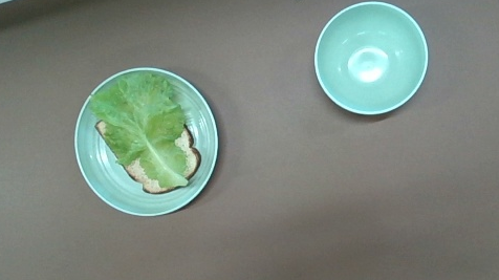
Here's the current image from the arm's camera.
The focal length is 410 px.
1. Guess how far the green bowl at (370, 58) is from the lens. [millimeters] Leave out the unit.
528
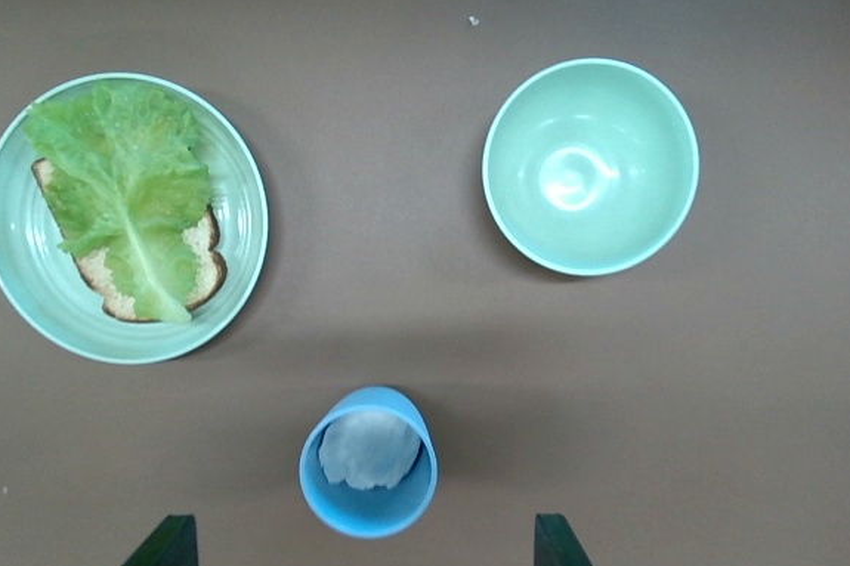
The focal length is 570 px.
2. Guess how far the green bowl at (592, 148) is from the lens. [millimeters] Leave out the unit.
396
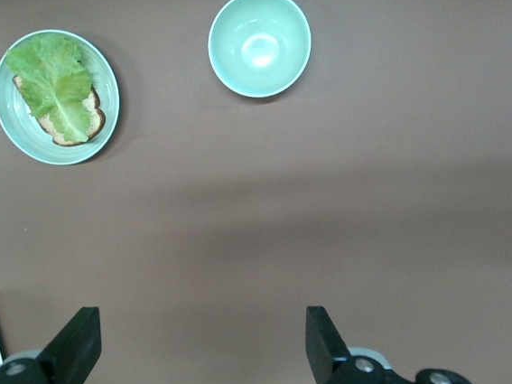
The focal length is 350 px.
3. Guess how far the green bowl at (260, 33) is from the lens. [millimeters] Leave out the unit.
491
